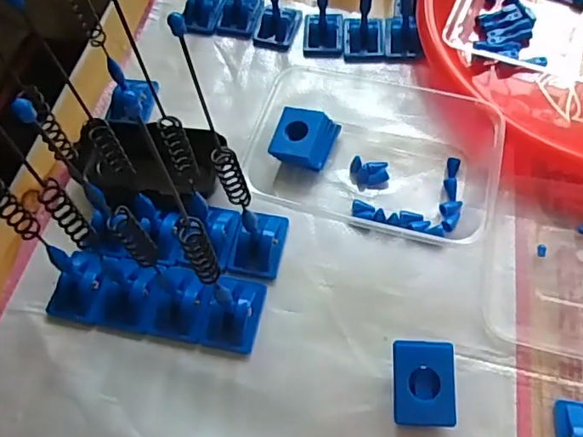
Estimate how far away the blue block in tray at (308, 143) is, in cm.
40.5
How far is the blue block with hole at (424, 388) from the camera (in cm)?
31.6
